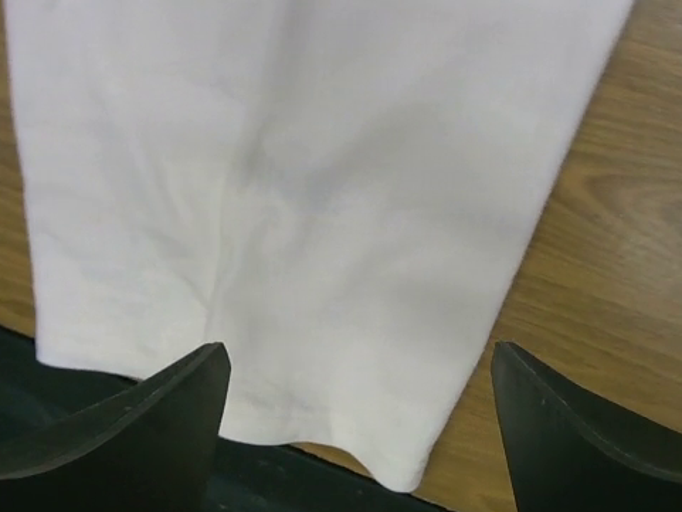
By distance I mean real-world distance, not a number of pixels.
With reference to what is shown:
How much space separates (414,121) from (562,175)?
0.201 feet

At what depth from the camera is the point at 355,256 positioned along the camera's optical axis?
0.25 m

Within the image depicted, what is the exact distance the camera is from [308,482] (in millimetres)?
312

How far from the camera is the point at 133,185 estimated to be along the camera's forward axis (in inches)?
10.69

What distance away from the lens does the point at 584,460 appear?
80 millimetres

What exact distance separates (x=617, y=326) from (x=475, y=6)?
139mm

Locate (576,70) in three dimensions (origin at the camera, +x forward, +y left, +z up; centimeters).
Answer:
(19.6, -8.4, 6.6)

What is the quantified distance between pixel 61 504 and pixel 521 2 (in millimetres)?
198

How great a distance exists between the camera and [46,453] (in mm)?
81

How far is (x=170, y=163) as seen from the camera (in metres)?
0.26

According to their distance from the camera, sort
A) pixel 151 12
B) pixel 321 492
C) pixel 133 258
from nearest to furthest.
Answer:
pixel 151 12, pixel 133 258, pixel 321 492

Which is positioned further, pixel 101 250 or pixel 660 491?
pixel 101 250

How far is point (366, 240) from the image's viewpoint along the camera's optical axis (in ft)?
0.81

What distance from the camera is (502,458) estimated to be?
26.6cm

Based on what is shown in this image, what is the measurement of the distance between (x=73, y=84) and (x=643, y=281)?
0.861ft

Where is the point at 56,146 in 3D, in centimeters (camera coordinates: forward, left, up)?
(27.8, 13.6, 5.2)

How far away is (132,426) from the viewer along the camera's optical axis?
3.78 inches

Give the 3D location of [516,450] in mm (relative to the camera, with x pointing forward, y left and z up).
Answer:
(121, -40, -44)

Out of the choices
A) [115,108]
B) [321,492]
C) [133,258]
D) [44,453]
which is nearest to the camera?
[44,453]

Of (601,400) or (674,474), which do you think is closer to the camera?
(674,474)

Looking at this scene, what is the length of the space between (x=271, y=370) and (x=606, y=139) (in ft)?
0.58

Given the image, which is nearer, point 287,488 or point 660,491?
point 660,491

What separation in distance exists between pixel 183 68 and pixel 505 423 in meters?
0.19
